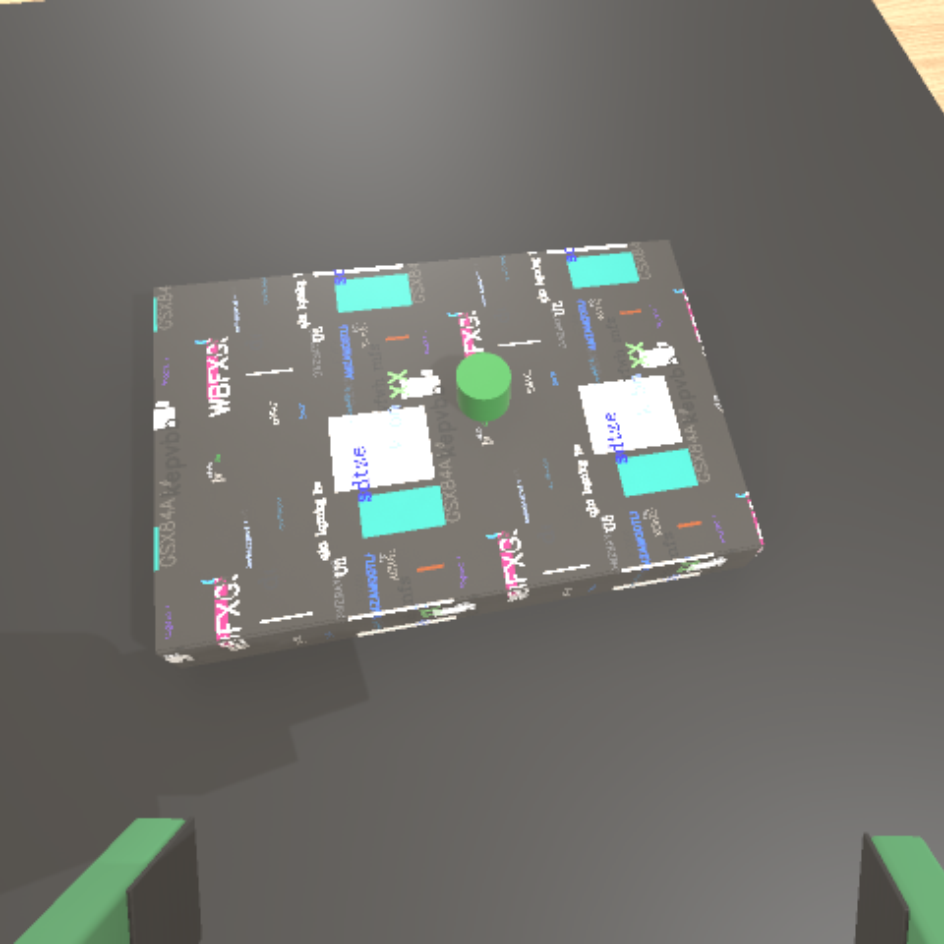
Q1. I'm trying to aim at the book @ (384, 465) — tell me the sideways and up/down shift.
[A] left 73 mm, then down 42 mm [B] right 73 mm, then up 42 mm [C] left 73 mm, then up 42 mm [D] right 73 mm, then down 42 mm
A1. [C] left 73 mm, then up 42 mm

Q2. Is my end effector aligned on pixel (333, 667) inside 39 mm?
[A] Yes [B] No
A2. [B] No

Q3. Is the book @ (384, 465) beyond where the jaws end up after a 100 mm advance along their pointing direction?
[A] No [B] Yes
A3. [B] Yes

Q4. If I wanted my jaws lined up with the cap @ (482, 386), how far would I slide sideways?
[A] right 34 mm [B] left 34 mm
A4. [B] left 34 mm

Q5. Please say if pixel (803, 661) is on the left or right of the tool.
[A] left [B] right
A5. [B] right

